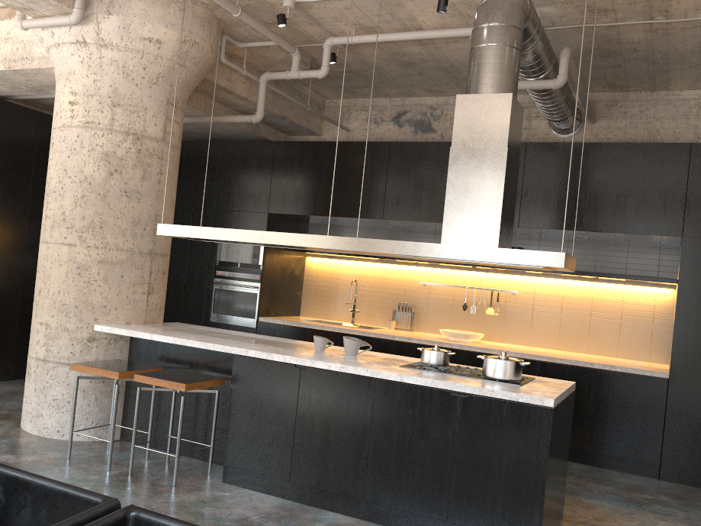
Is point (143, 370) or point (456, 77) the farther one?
point (456, 77)

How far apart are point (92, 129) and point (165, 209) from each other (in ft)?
2.83

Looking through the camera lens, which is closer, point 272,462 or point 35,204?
point 272,462

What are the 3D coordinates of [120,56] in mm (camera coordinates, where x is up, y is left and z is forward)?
(1645, 1834, 5394)

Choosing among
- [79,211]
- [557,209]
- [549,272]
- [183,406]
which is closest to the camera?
[183,406]

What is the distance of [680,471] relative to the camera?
595 centimetres

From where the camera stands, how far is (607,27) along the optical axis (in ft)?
18.6

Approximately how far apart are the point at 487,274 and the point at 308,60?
310cm

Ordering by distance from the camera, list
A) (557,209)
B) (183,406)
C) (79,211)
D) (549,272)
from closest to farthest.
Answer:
(183,406) < (79,211) < (557,209) < (549,272)

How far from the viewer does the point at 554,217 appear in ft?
21.4

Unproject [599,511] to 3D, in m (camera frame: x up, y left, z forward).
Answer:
(-1.81, -1.82, 4.94)

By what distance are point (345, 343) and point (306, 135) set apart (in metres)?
4.67

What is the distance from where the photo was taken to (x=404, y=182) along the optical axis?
23.7 ft

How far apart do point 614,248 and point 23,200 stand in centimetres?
646

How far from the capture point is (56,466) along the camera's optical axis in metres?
4.69

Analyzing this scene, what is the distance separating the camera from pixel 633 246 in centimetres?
717

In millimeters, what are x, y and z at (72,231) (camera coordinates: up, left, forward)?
(250, 2226, 5414)

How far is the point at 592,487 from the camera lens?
5546 mm

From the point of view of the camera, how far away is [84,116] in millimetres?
5438

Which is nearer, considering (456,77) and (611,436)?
(611,436)

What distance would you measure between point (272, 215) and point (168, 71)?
105 inches

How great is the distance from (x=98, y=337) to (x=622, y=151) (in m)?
4.92

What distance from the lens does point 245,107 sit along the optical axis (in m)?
7.69
